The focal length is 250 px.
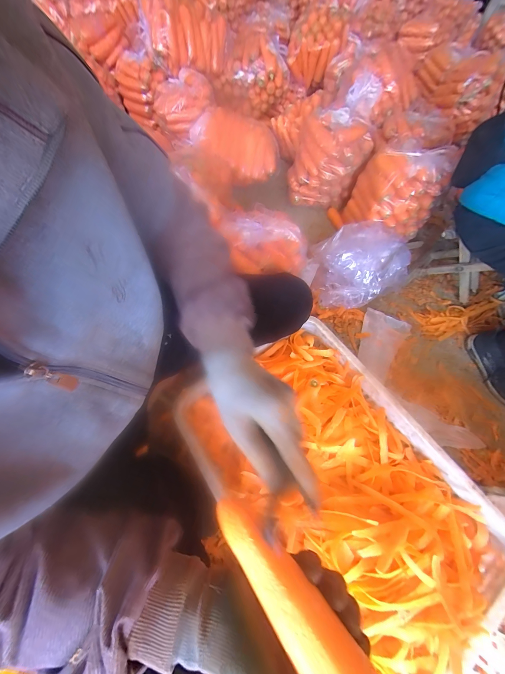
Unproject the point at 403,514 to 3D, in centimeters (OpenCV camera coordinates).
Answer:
(24.0, 28.2, 38.9)

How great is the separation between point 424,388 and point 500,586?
1.601 feet

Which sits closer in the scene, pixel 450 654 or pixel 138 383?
pixel 138 383

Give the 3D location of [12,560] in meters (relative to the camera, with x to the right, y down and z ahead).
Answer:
(-0.185, 0.173, 0.189)

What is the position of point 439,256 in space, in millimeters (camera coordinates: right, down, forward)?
(713, -305, 934)

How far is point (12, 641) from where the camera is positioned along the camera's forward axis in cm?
17.4

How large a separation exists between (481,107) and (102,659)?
160.1 centimetres

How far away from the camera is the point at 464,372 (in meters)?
0.78

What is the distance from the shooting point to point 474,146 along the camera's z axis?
2.038 ft

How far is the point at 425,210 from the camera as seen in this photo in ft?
2.69

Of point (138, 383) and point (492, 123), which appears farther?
point (492, 123)

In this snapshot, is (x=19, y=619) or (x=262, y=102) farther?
(x=262, y=102)

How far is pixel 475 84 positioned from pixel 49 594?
1537mm

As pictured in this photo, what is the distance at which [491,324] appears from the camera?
2.713 ft

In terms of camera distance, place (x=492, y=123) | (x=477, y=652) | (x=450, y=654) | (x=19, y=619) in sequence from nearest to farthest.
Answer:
(x=19, y=619) → (x=450, y=654) → (x=477, y=652) → (x=492, y=123)

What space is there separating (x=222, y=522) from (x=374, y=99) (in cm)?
124.3

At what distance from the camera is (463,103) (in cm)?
91.3

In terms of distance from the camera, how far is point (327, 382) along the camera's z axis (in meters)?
0.52

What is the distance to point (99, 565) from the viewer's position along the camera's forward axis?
203 mm

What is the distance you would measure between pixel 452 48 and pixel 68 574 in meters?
1.44

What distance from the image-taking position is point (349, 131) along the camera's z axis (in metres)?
0.82

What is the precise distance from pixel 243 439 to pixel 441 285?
1.03m

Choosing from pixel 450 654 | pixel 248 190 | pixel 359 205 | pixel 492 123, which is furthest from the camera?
pixel 248 190
